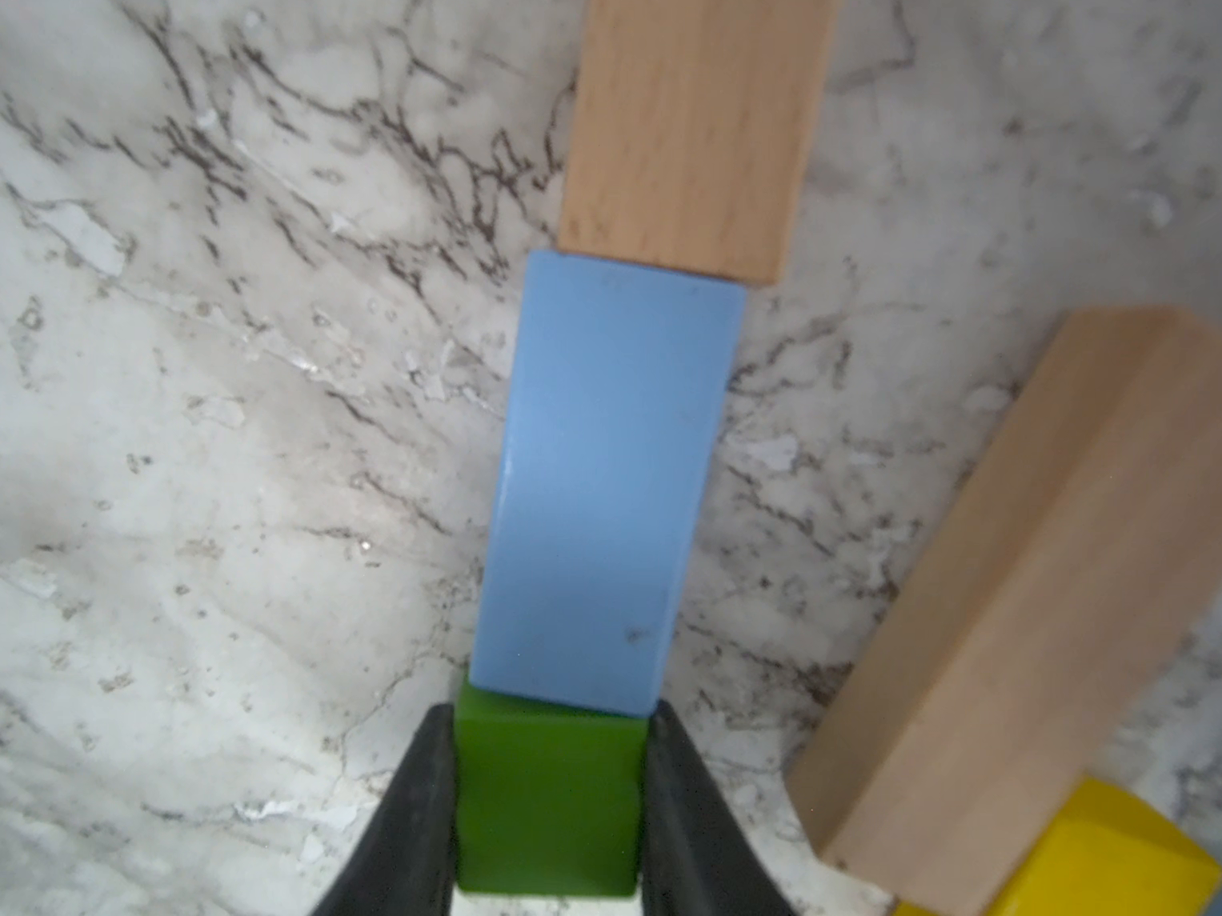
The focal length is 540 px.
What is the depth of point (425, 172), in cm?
8.1
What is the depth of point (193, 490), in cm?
9.3
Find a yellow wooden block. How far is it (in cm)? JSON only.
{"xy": [1110, 862], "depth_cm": 8.5}
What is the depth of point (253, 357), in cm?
8.8
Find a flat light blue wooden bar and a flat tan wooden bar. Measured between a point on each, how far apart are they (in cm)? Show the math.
Flat light blue wooden bar: pixel (602, 489), depth ≈ 7.5 cm
Flat tan wooden bar: pixel (686, 114), depth ≈ 6.5 cm
Difference in the image plane ≈ 4.4 cm
Depth difference = 7.5 - 6.5 = 1.0 cm
Distance = sqrt(difference in the image plane^2 + depth difference^2) = sqrt(4.4^2 + 1.0^2) = 4.5 cm
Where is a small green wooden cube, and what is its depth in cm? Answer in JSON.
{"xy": [548, 805], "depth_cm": 8.3}
